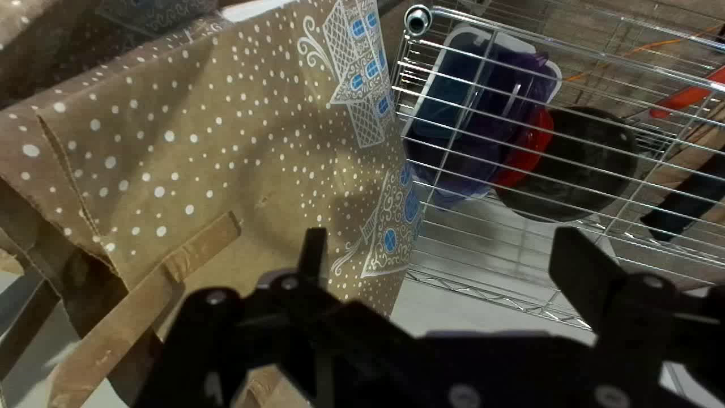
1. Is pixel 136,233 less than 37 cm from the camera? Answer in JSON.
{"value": true}
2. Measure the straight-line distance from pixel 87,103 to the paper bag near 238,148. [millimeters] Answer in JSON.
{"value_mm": 89}
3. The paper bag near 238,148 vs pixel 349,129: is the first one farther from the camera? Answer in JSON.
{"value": false}
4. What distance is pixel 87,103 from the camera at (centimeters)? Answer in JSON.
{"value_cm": 16.2}
